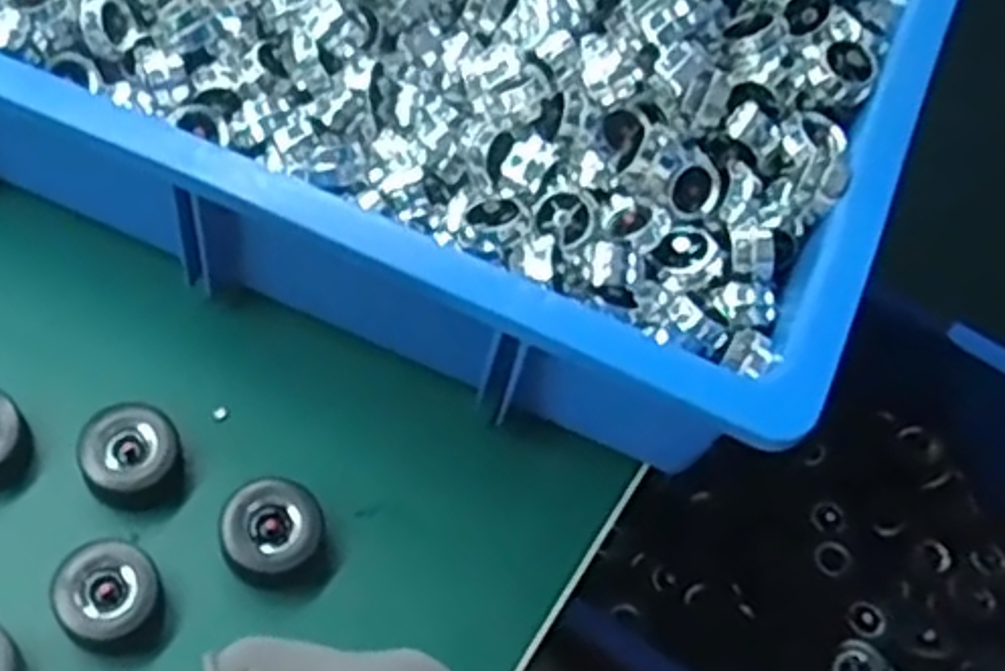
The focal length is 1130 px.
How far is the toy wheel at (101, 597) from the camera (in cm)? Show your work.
Edges: (50, 597), (165, 598)
Actual size ≈ 4.2 cm
Apparent size = √((165 - 50)² + (598 - 597)²) = 115 px
Depth = focal length × actual size / apparent size = 1130 × 4.2 / 115 = 41.3 cm
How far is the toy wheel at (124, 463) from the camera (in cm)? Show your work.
Edges: (76, 457), (185, 457)
Actual size ≈ 4.2 cm
Apparent size = 185 - 76 = 109 px
Depth = focal length × actual size / apparent size = 1130 × 4.2 / 109 = 43.5 cm
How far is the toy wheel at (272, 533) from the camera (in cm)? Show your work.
Edges: (272, 478), (272, 587)
Actual size ≈ 4.1 cm
Apparent size = 587 - 478 = 109 px
Depth = focal length × actual size / apparent size = 1130 × 4.1 / 109 = 42.5 cm
